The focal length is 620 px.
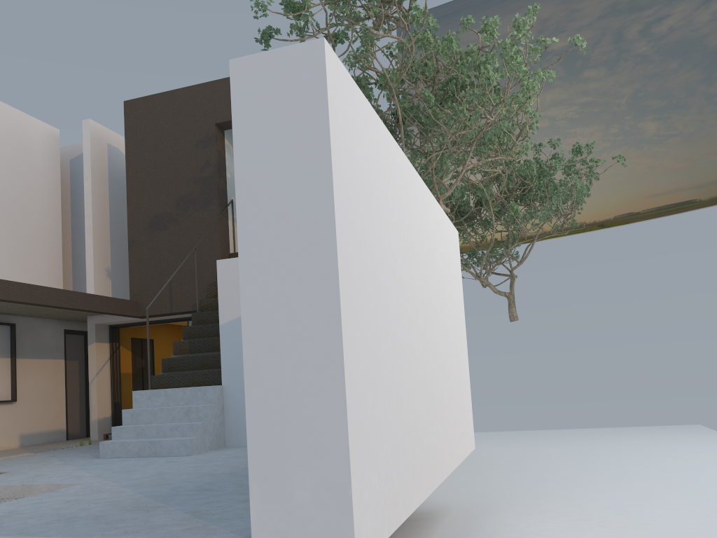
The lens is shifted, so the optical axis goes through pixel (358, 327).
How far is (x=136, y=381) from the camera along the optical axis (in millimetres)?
11940

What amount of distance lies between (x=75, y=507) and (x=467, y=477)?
19.2ft

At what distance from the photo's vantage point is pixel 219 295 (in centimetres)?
745

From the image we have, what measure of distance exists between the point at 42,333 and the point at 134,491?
7.63 metres

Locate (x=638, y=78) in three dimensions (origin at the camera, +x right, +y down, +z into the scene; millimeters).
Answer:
(8139, -7251, 17986)

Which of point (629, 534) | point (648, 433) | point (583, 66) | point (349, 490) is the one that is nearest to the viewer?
point (349, 490)

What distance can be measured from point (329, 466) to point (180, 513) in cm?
127

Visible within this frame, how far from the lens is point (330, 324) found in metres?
2.71

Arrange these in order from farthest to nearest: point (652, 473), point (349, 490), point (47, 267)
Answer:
point (47, 267), point (652, 473), point (349, 490)

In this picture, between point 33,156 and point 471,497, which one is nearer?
point 471,497

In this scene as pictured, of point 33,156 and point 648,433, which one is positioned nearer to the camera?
point 33,156

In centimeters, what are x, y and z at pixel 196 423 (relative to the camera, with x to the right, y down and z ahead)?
(-179, 106, 681)

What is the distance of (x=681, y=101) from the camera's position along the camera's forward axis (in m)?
17.2

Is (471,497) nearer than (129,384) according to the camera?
Yes

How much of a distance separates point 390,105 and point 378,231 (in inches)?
240

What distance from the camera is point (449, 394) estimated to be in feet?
17.4

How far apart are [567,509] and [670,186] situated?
14.1m

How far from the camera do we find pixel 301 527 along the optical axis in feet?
8.84

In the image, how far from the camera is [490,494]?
7.34 metres

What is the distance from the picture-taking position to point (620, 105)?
18288 mm

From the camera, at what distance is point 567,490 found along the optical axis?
7258mm

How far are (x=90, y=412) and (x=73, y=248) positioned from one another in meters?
3.46

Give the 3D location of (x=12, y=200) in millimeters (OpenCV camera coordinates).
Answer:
(-5859, -2144, 10461)
